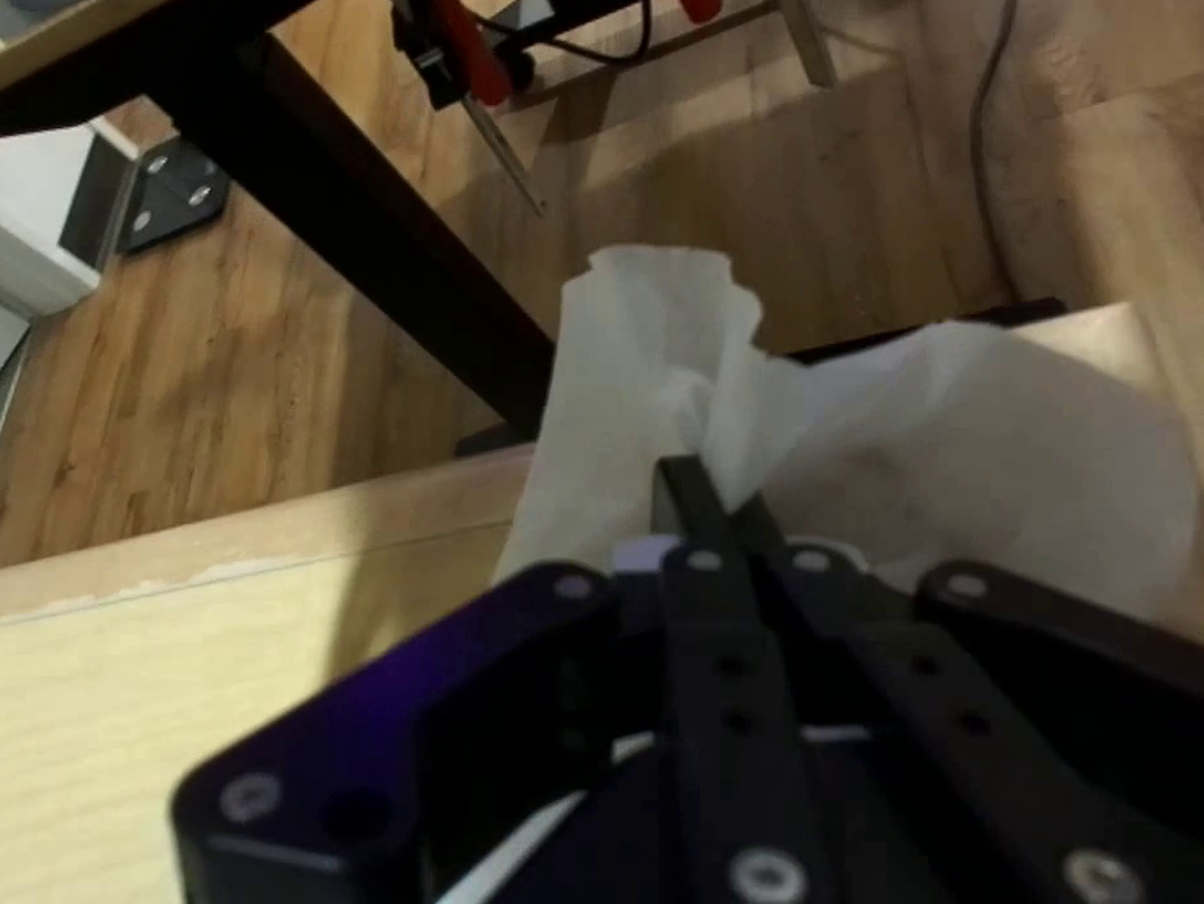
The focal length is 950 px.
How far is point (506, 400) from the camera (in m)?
0.934
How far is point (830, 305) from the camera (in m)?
1.084
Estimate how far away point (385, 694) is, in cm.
10.1
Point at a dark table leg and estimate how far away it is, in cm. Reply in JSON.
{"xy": [249, 104], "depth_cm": 61.6}
